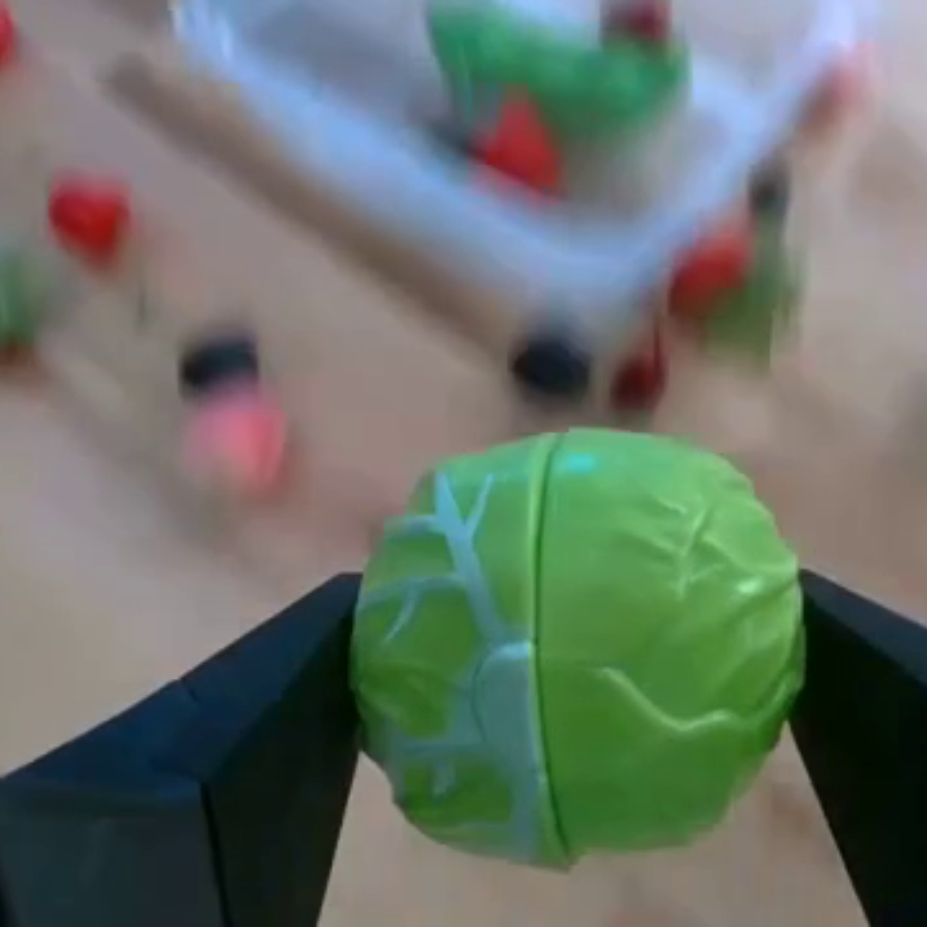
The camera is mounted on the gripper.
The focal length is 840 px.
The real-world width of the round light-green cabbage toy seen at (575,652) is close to 4.7 cm.
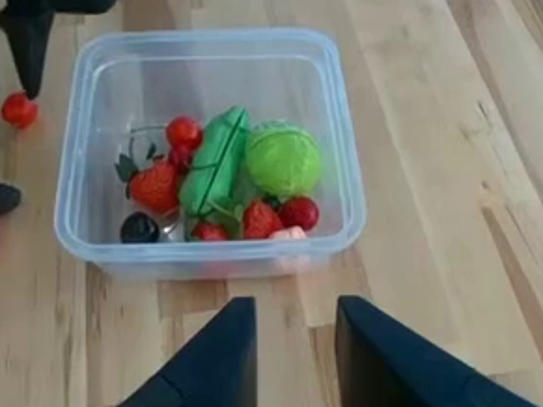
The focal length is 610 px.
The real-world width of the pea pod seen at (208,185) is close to 3.0 cm.
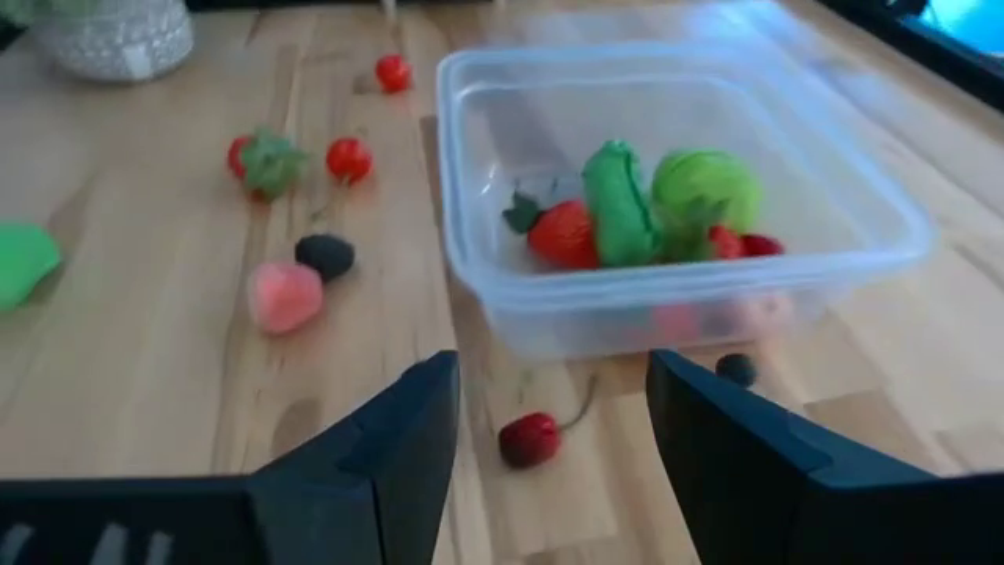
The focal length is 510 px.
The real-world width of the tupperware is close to 17.0 cm.
